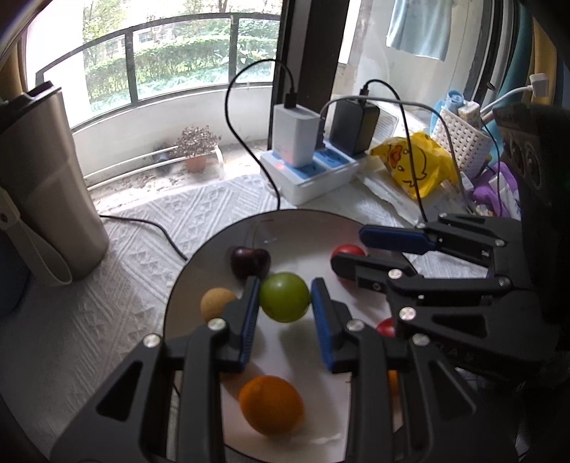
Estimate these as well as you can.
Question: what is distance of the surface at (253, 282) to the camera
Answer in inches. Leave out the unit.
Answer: 4.4

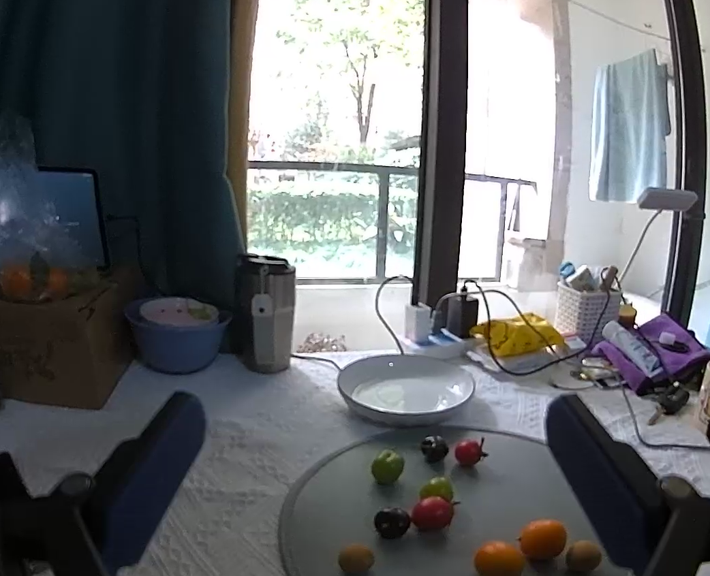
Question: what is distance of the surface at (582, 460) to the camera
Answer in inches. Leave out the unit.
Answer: 3.4

